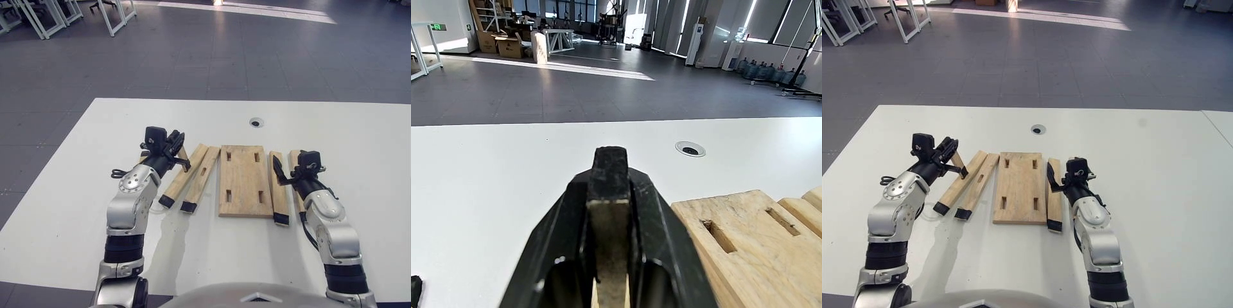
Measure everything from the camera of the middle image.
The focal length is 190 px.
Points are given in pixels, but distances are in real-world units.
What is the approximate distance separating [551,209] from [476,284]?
0.155 meters

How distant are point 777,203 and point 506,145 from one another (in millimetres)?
397

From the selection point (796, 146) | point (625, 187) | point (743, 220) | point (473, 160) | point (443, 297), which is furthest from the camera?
point (796, 146)

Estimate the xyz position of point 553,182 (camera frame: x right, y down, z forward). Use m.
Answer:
(-0.087, 0.025, 0.265)

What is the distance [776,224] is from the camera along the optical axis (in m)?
0.213

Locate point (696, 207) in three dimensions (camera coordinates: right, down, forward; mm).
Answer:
(90, 48, 221)

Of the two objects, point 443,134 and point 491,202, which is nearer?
point 491,202

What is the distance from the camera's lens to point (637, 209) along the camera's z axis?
0.210ft

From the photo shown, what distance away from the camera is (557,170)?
287 mm

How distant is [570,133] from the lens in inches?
14.99

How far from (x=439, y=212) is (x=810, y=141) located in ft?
2.404

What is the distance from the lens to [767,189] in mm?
306

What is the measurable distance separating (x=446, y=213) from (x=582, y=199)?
0.225 meters

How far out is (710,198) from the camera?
0.235m

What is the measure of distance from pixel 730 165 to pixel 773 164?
0.096 m

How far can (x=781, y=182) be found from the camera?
1.067 feet

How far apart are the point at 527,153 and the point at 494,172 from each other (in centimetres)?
5.8

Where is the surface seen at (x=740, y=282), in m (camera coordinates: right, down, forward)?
(0.100, 0.095, 0.156)

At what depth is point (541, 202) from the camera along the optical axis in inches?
9.31

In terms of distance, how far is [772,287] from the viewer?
0.156 meters

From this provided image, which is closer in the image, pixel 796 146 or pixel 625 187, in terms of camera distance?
pixel 625 187

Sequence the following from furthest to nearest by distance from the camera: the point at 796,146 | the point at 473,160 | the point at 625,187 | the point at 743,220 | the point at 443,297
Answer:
the point at 796,146, the point at 473,160, the point at 743,220, the point at 443,297, the point at 625,187

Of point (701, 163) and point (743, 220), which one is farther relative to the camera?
point (701, 163)
